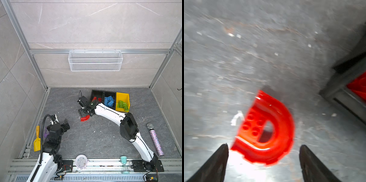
[request] Would a 2cm advance of the TCP along its approach vector fall short of the black bin @ (364, 119)? Reply YES or NO.
[reply] YES
[request] How far sideways must you move the gripper to be aligned with the black bin @ (364, 119) (centimeters)? Round it. Digits only. Positive means right.
[reply] 13
